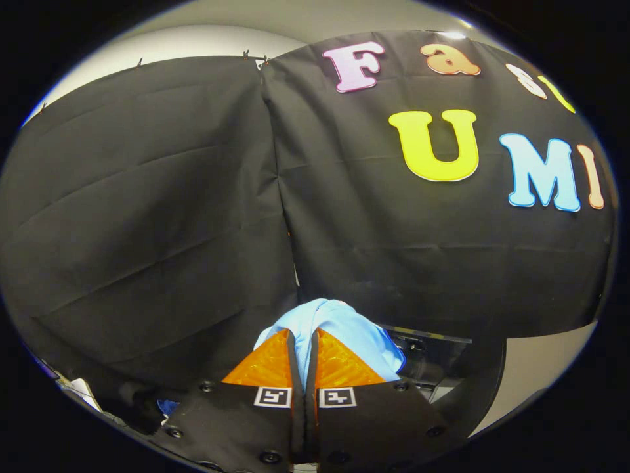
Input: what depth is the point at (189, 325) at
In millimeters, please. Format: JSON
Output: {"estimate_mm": 635}
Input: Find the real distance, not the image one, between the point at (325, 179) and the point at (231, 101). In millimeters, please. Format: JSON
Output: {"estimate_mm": 543}
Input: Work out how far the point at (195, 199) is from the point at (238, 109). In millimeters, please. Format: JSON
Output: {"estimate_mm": 455}
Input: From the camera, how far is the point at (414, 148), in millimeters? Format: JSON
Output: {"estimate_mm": 672}
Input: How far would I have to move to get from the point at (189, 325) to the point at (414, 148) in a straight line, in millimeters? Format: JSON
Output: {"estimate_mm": 1122}
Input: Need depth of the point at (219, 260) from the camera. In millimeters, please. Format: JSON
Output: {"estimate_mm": 713}
